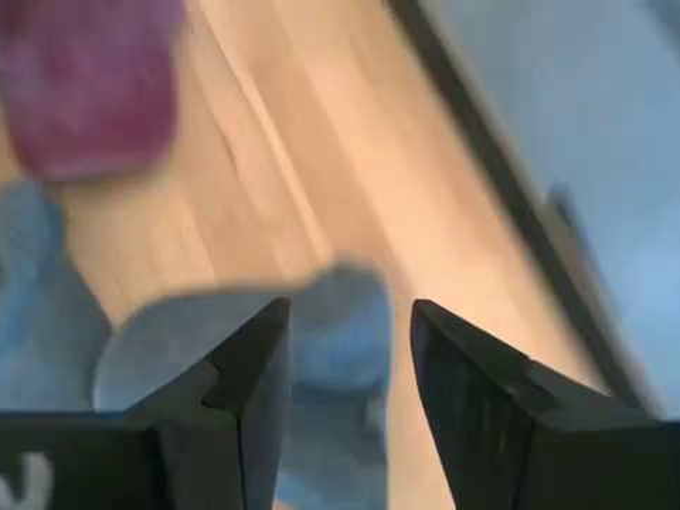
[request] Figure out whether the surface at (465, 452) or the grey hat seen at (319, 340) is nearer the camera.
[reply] The surface at (465, 452)
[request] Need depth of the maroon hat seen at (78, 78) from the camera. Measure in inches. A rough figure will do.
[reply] Around 14 inches
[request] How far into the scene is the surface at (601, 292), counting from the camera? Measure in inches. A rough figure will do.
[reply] Around 16 inches
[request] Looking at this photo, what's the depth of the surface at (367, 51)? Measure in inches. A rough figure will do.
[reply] Around 17 inches
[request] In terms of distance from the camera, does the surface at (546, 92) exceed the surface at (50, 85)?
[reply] Yes
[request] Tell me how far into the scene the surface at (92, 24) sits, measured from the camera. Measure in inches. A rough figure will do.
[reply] Around 14 inches
